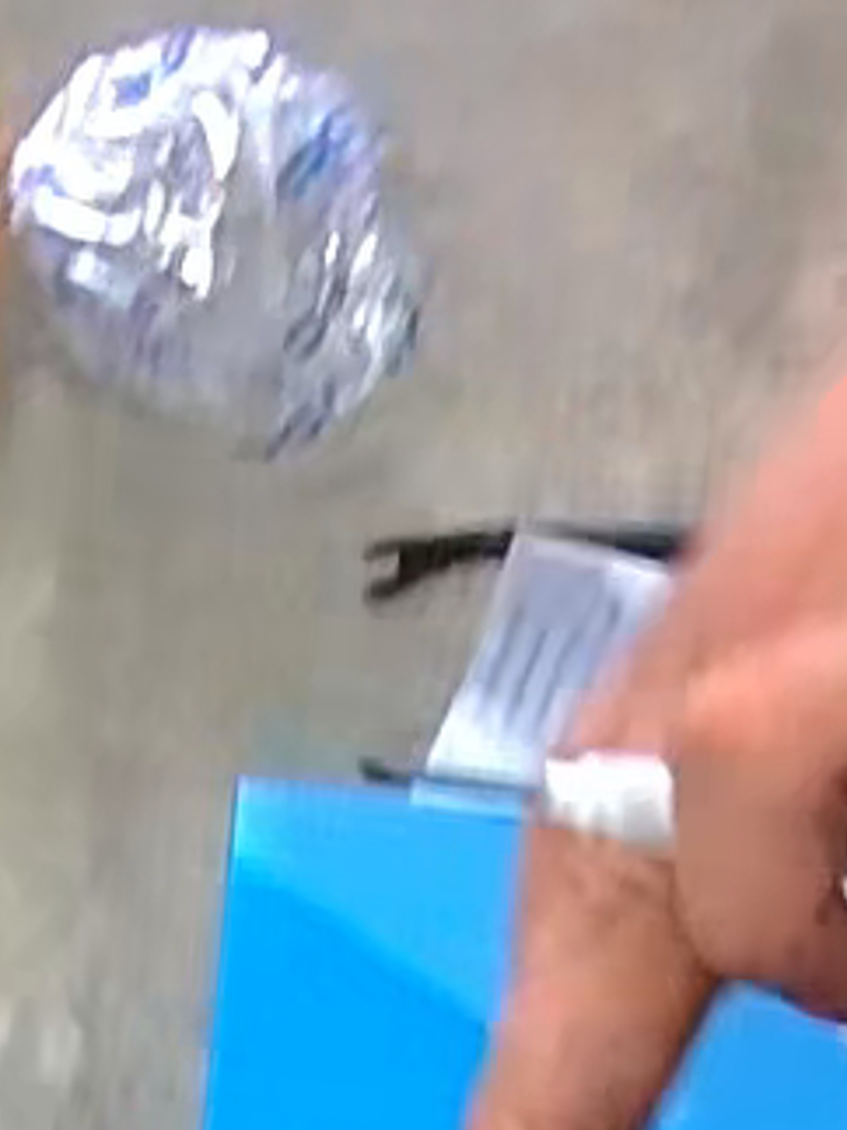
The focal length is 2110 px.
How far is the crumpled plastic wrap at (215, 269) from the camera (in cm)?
69.1
